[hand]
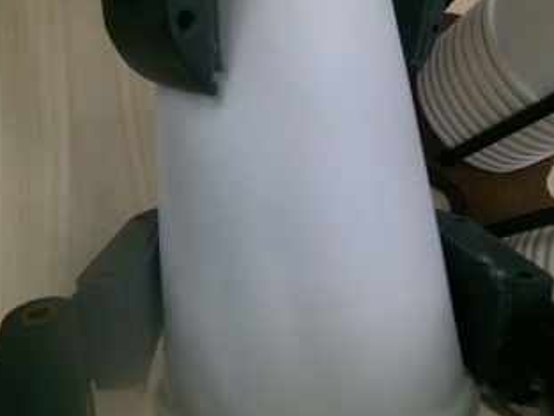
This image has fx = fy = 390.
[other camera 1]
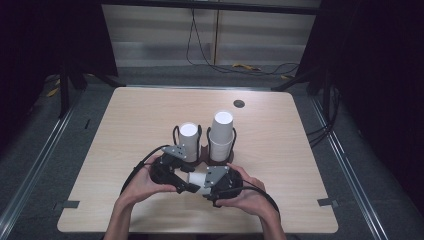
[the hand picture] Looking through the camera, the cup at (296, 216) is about 59 mm away.
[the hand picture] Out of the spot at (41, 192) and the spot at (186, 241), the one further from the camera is the spot at (41, 192).
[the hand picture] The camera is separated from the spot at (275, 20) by 63 mm.
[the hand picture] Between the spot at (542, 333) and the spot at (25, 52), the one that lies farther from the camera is the spot at (25, 52).
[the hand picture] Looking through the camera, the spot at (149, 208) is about 145 mm away.
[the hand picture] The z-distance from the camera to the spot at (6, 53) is 144 mm.
